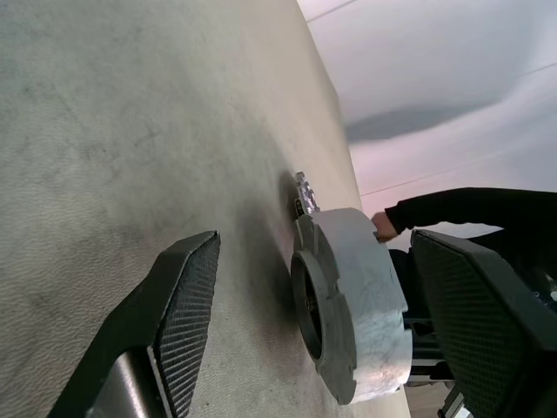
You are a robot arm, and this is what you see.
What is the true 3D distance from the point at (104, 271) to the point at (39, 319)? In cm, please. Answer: 2.0
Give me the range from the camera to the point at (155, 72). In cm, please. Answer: 14.3
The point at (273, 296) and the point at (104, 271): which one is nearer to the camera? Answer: point at (104, 271)
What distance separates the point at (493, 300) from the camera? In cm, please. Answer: 6.5
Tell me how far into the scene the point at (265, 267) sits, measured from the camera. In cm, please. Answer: 17.4
